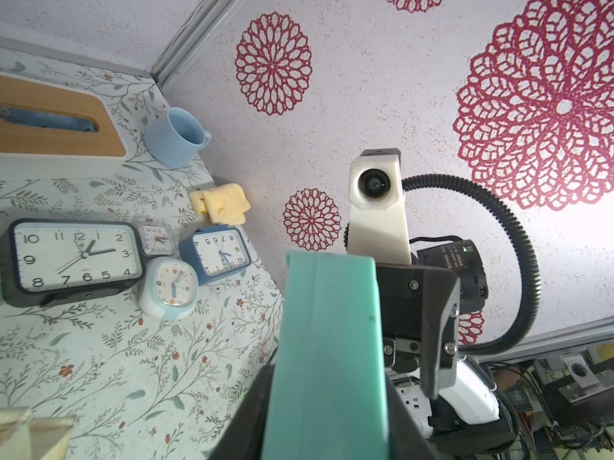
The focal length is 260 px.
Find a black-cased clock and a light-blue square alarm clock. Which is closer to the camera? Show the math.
Black-cased clock: at (65, 262), depth: about 35.4 cm
Light-blue square alarm clock: at (215, 251), depth: about 56.9 cm
Comparison: 35.4 < 56.9
Closer: black-cased clock
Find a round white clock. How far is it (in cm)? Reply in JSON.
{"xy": [167, 298], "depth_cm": 44.2}
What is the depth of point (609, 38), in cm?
45.4
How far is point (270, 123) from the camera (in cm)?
68.9
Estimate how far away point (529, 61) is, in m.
0.495
